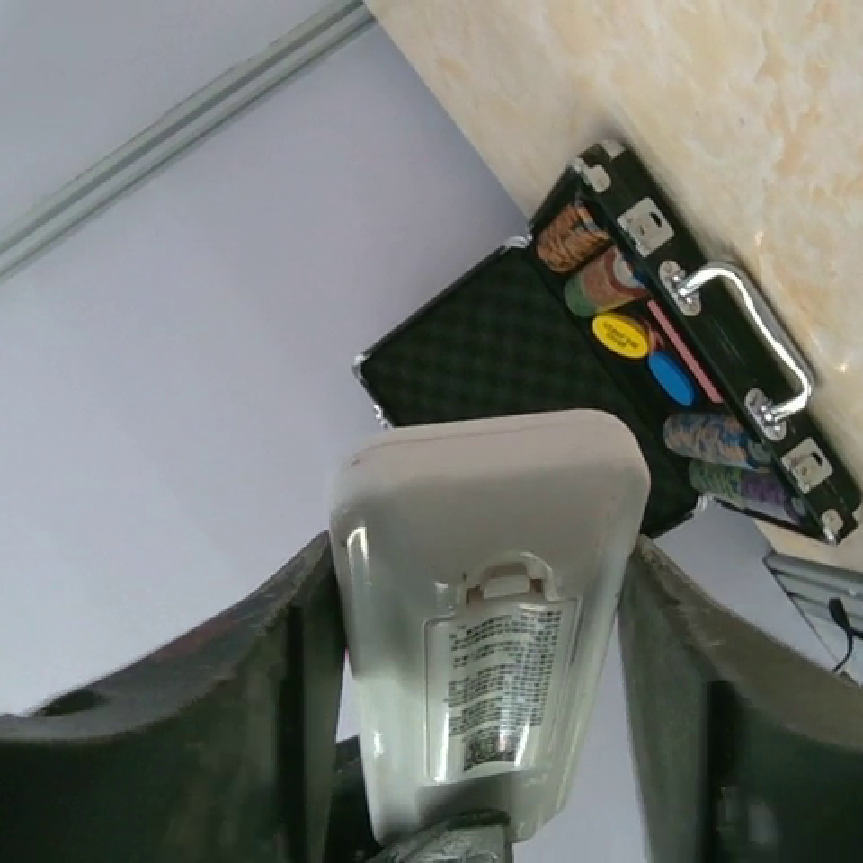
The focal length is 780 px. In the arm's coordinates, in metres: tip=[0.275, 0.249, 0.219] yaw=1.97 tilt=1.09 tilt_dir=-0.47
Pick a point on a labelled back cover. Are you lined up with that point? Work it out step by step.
Labelled back cover: pixel (502, 693)
Spot straight below the gripper: right of the picture
Gap right in the picture ~ 0.023 m (measured in the arm's xy plane; from this camera angle, the point appears left of the landing spot)
Gap up in the picture ~ 0.012 m
Picture right, in the arm's axes = (cos(yaw), sin(yaw)) = (cos(1.97), sin(1.97)) = (-0.389, 0.921)
Picture up, in the arm's axes = (-sin(yaw), cos(yaw)) = (-0.921, -0.389)
Move = gap right * picture right + gap up * picture up = 0.023 * (-0.389, 0.921) + 0.012 * (-0.921, -0.389) = (-0.020, 0.017) m
Goal = tip + move = (0.275, 0.249) + (-0.020, 0.017) = (0.255, 0.266) m
Length of the move = sqrt((-0.020)**2 + 0.017**2) = 0.026 m
Lined up (within 0.02 m)? 0.026 >= 0.02, so no
